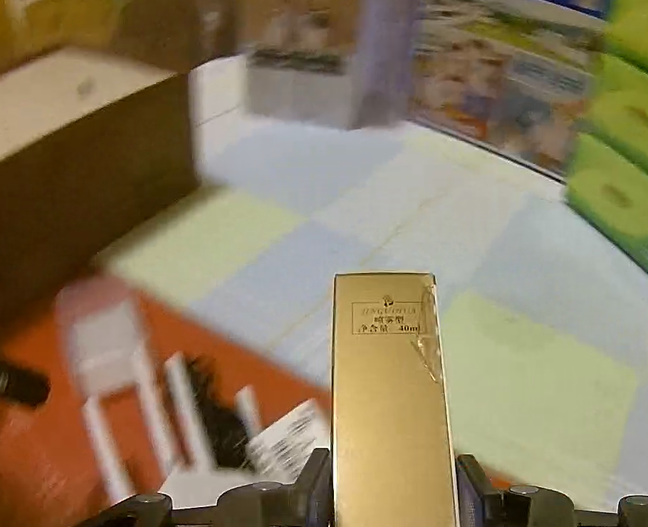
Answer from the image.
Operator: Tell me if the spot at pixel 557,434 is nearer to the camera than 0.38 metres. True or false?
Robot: true
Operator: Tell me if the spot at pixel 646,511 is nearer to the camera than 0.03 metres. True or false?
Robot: false
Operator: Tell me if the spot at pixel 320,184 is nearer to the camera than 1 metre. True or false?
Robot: true
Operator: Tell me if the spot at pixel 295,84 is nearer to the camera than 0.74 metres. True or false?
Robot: true
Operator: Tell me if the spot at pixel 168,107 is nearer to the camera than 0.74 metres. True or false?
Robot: true
